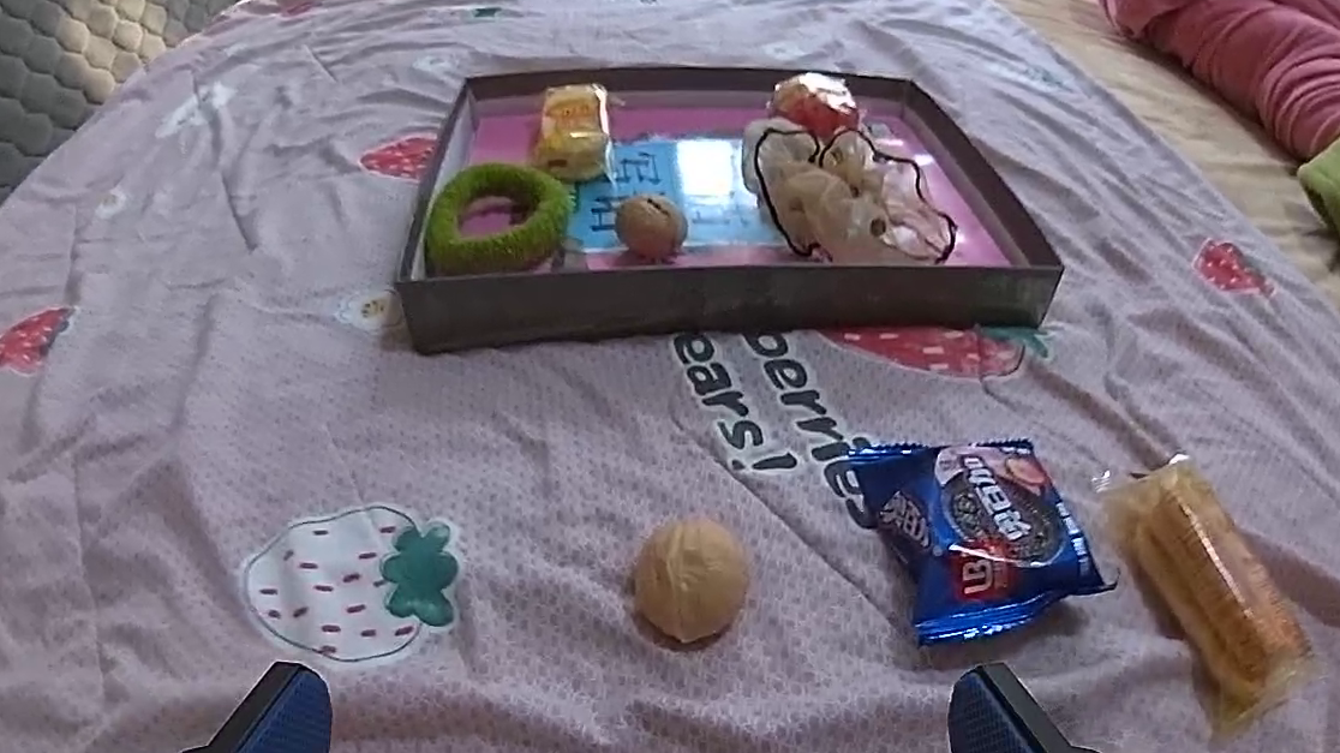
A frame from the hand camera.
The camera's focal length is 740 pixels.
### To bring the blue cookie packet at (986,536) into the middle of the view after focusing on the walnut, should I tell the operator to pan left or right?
right

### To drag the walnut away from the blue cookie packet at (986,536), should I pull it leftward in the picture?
yes

